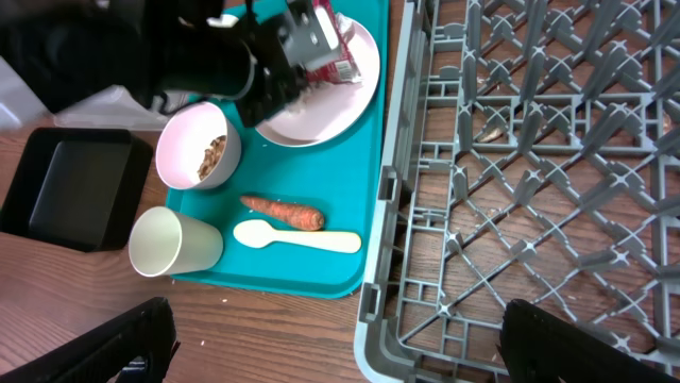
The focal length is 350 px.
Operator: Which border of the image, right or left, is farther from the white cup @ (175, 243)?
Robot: Right
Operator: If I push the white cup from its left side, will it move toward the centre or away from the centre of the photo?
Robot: Toward the centre
